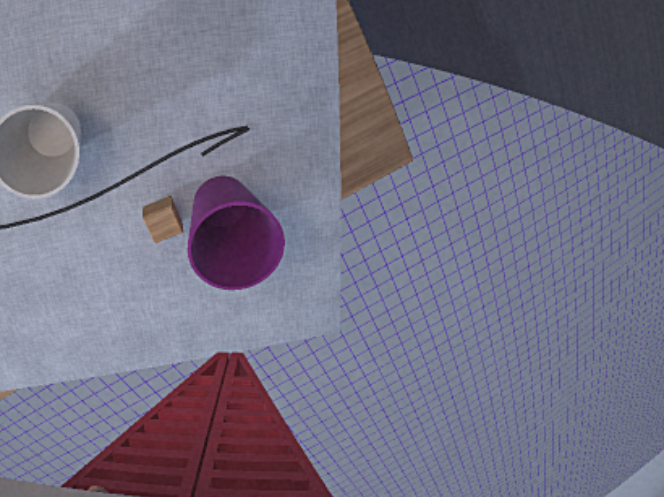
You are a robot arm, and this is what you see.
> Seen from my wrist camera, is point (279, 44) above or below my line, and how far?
16.0 centimetres up in the tool frame.
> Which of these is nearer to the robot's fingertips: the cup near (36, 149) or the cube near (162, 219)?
Should be the cube.
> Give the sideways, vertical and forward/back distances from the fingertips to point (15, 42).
22.1 centimetres to the left, 17.5 centimetres up and 23.6 centimetres forward, relative to the hand.
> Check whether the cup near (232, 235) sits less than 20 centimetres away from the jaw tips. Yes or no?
No
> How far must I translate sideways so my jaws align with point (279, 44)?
1.3 centimetres to the right, approximately.
